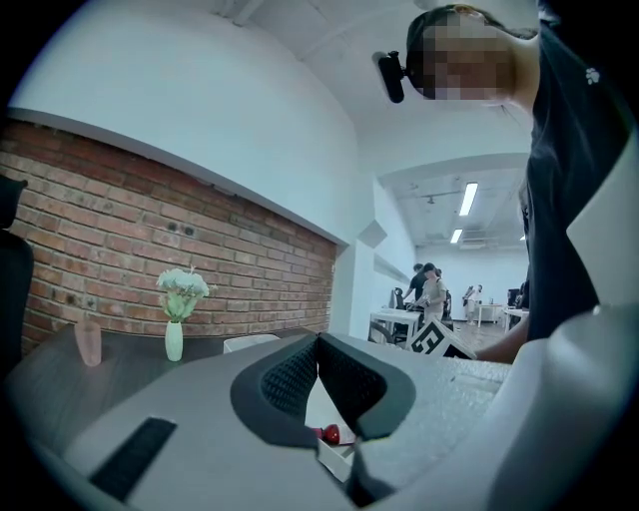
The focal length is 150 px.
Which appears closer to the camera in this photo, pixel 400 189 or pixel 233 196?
pixel 233 196

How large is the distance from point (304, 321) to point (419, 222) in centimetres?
401.9

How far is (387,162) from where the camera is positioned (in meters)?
1.252

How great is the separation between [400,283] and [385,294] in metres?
1.365

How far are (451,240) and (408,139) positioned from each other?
4177 millimetres

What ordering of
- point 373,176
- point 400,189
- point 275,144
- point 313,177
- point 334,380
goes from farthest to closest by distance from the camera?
point 400,189 > point 373,176 > point 313,177 > point 275,144 > point 334,380

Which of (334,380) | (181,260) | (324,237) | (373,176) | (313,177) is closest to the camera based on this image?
(334,380)

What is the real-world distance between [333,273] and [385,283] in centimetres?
169.4

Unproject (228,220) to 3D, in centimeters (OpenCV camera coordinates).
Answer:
(-43.2, -18.4, 64.6)

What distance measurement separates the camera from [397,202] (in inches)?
116.15

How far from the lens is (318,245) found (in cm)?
114.3

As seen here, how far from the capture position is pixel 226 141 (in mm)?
489

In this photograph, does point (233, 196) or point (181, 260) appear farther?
point (233, 196)

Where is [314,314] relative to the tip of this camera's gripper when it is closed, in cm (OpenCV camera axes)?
(-4.5, 36.8, 97.8)

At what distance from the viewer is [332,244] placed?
1.293 meters

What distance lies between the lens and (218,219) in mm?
609

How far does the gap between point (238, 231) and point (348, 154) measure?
4.308 feet

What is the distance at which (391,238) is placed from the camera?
2.358 m

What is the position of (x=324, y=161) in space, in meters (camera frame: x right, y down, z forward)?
(0.045, -0.726, 1.011)

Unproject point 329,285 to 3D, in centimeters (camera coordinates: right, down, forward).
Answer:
(9.2, 23.0, 124.9)

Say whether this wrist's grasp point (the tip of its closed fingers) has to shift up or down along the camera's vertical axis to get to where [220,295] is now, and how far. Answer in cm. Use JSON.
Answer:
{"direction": "down", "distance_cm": 11.7}

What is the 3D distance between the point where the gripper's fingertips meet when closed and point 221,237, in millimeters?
703

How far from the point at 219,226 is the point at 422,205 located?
368.3 cm

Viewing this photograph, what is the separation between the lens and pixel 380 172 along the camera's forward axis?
1.285 meters

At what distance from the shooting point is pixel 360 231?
47.57 inches

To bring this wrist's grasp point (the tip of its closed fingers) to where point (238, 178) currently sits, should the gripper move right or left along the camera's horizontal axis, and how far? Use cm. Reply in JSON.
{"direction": "left", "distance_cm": 34.8}

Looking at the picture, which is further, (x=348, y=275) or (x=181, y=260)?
(x=348, y=275)
